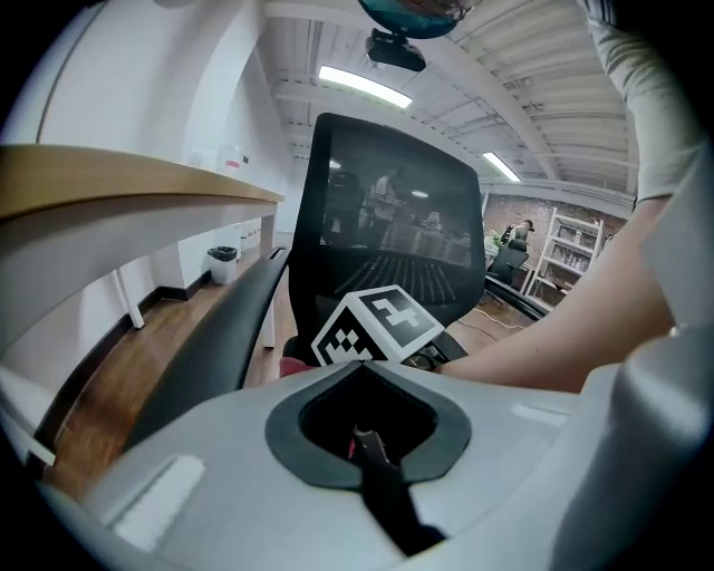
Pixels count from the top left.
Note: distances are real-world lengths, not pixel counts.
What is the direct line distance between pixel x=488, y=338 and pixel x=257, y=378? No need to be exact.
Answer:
6 feet or so.
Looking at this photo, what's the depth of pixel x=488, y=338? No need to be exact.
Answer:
Maybe 4 feet.
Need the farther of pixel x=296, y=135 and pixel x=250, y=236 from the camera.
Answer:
Pixel x=296, y=135 is further.
